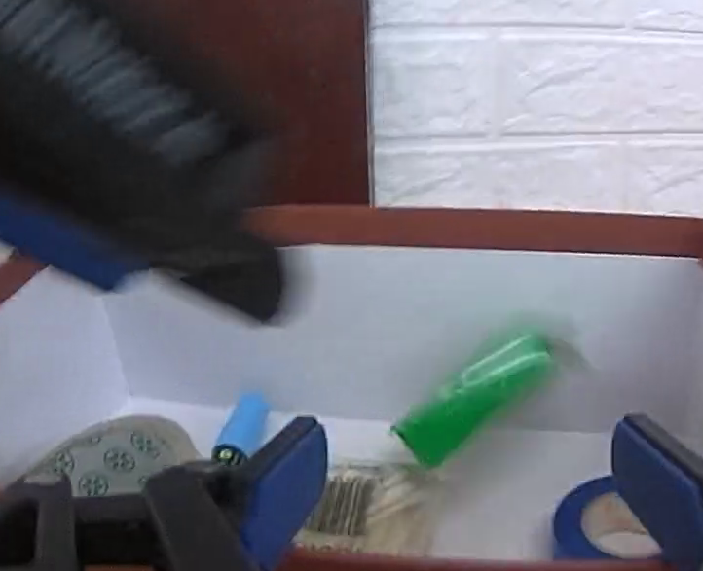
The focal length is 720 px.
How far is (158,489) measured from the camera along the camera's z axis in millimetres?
92

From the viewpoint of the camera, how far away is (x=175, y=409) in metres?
0.356

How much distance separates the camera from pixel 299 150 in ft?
1.453

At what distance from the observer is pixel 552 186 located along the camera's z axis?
18.85 inches

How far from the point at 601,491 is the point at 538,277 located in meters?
0.088

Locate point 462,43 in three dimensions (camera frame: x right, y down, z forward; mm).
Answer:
(68, -155, 444)

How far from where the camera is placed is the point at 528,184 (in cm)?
47.8

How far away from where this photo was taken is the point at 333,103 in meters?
0.434

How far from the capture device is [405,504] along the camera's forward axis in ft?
0.797

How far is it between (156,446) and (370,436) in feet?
0.379

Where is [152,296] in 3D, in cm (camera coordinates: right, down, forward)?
(-9.3, 0.5, 33.1)

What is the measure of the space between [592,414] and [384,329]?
9.9 centimetres

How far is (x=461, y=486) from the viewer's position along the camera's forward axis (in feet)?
0.937

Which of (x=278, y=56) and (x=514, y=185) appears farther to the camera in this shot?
(x=514, y=185)

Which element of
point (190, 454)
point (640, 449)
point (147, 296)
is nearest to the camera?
point (640, 449)

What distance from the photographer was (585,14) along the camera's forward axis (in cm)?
43.7

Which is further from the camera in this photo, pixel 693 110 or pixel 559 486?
pixel 693 110

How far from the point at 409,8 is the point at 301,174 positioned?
0.125 metres

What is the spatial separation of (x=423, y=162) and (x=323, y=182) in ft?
0.228

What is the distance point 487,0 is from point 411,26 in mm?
52

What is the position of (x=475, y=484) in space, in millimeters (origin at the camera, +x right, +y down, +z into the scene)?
(49, 82, 286)

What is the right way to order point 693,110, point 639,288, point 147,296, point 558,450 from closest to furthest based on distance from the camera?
point 639,288
point 558,450
point 147,296
point 693,110

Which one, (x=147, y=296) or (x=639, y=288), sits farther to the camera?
(x=147, y=296)
